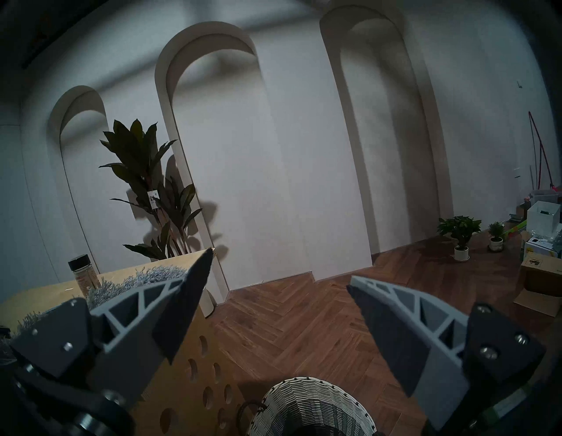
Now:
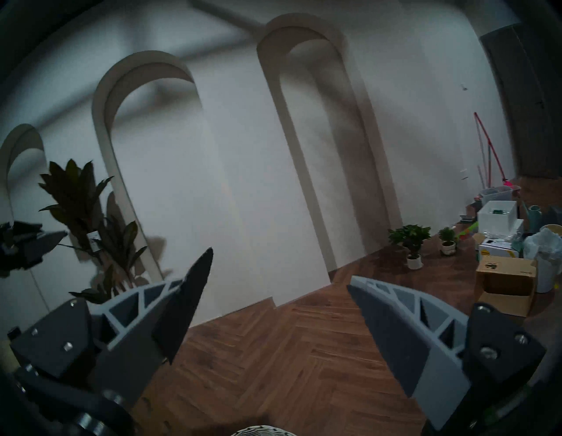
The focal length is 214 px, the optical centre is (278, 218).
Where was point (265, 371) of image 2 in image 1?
[302, 335]
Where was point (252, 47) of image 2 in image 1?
[314, 22]
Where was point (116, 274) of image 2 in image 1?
[171, 232]
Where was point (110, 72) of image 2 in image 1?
[174, 40]
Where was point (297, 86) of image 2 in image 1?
[358, 63]
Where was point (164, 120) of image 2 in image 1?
[225, 90]
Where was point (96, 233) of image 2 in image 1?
[155, 192]
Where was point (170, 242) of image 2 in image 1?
[222, 208]
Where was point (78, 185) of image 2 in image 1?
[142, 145]
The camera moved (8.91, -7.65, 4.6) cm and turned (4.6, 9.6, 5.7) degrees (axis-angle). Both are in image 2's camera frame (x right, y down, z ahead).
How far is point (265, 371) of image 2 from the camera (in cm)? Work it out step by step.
Same point in image 1: (302, 335)
Lens distortion: too large to triangulate
Depth by eye: about 109.8 cm
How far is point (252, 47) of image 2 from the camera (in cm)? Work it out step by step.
Same point in image 1: (314, 22)
Lens distortion: too large to triangulate
Depth by eye: about 144.7 cm
